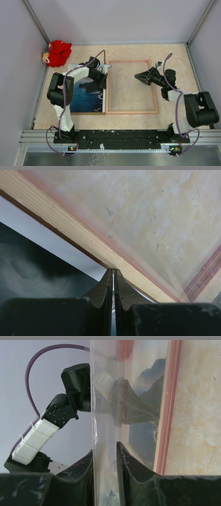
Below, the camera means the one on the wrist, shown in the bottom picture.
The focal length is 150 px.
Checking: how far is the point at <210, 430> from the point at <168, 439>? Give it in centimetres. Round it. 12
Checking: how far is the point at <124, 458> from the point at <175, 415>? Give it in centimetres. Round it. 26
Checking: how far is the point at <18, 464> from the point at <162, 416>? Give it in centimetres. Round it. 43
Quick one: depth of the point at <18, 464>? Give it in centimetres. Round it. 44
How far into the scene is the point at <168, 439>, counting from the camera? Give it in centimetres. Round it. 35
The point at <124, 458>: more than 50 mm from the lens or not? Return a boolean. true
